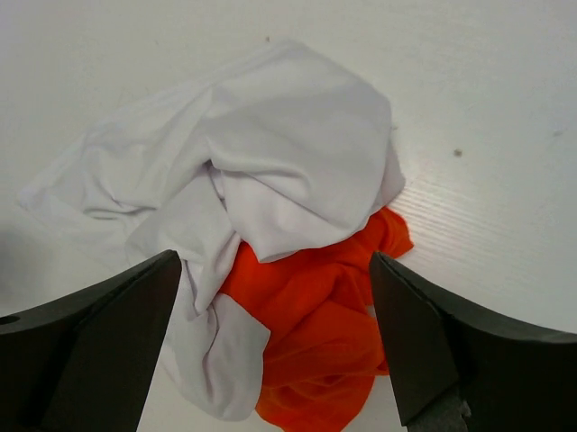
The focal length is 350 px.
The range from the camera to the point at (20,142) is 16.2 in.
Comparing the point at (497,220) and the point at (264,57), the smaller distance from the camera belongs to the point at (497,220).
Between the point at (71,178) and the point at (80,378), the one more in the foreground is the point at (80,378).
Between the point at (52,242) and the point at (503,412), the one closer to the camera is the point at (503,412).
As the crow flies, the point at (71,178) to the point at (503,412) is 17.3 in.
